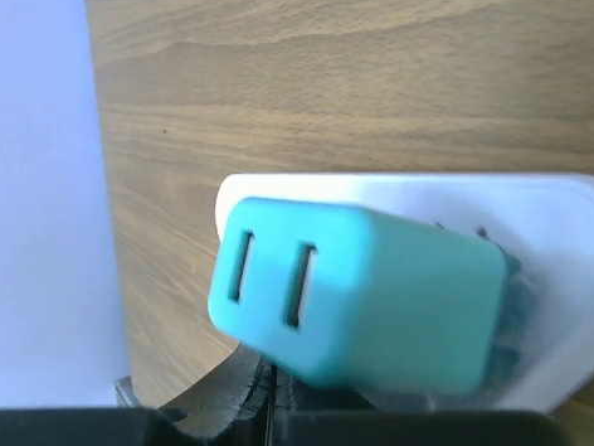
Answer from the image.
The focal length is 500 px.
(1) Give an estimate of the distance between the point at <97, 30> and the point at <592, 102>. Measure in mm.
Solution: 415 mm
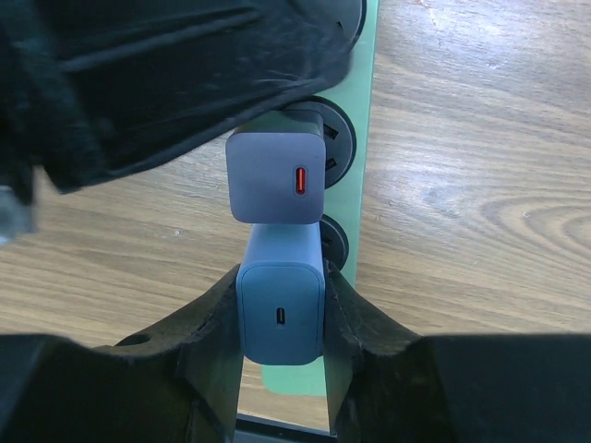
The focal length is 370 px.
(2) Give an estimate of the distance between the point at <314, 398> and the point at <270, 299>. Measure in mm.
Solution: 163 mm
